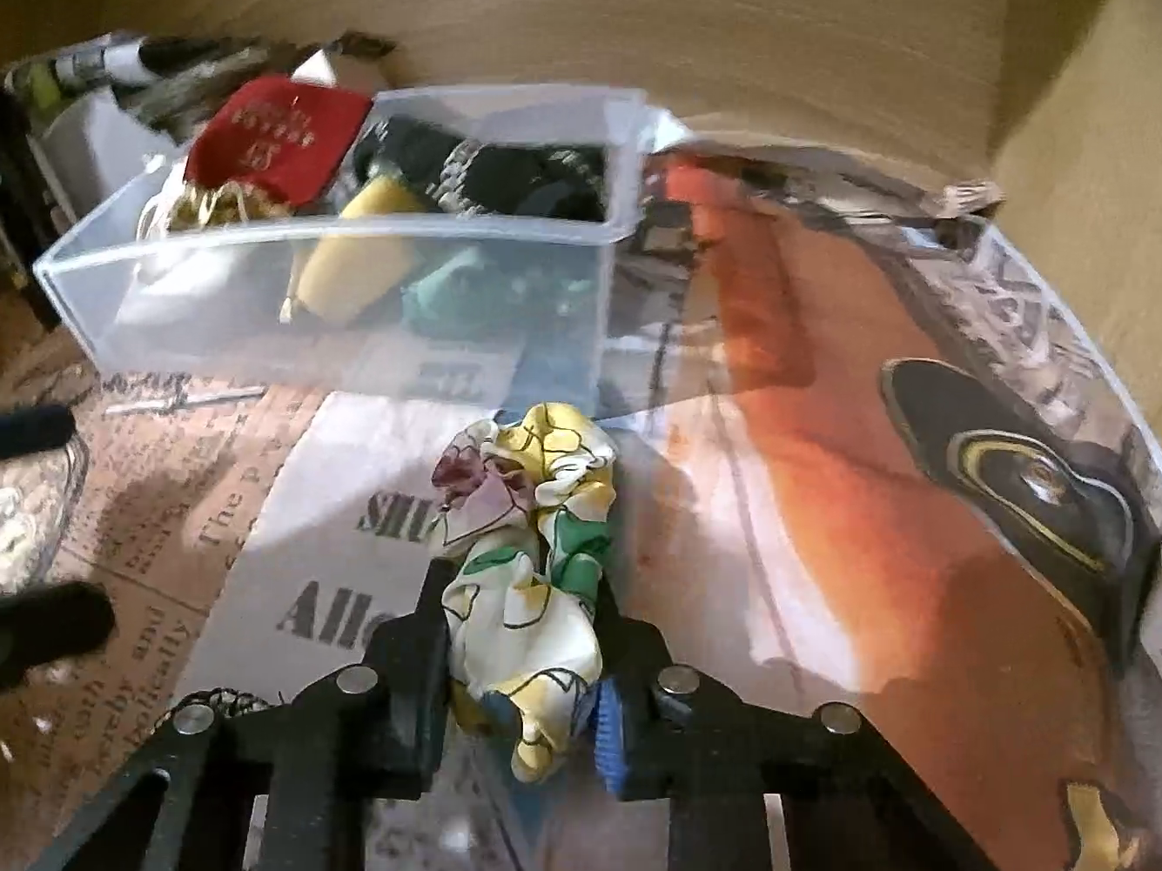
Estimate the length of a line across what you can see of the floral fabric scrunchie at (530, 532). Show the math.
Actual size ≈ 2.9 cm
Opposite edges: (443, 590), (598, 594)
Apparent size = √((598 − 443)² + (594 − 590)²) = 155 px
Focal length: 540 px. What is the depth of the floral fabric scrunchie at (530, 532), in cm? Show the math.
Depth = focal length × actual size / apparent size = 540 × 2.9 / 155 = 10.1 cm
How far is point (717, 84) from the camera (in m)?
0.26
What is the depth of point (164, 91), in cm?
24.8
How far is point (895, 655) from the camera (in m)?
0.10
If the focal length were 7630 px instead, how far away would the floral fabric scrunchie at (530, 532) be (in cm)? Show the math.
Depth = focal length × actual size / apparent size = 7630 × 2.9 / 155 = 142.8 cm
